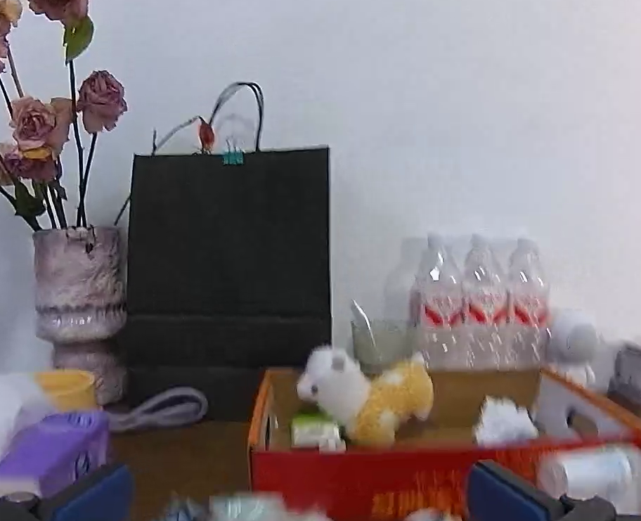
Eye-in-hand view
Point to a crumpled tissue, then give the depth in millimetres.
Answer:
<504, 421>, 527 mm
In this photo, does the spot at pixel <425, 333> lie less than 300 mm from the point the shot was taken from? (Y/N)
Answer:
N
How far is the red-and-orange cardboard box at <445, 485> from where the picture was taken (millimetres)? Roughly is fine. Reply in plain English.
Answer:
The camera is 353 mm from the red-and-orange cardboard box at <445, 485>.
Find the distance between the spot at pixel <381, 494> and the camera. Report lengths in millimetres. Roughly is fine. Reply in plain English.
Answer:
Looks like 353 mm.
Locate the purple tissue pack and estimate the distance from the camera (millimetres).
Answer:
<36, 457>, 315 mm
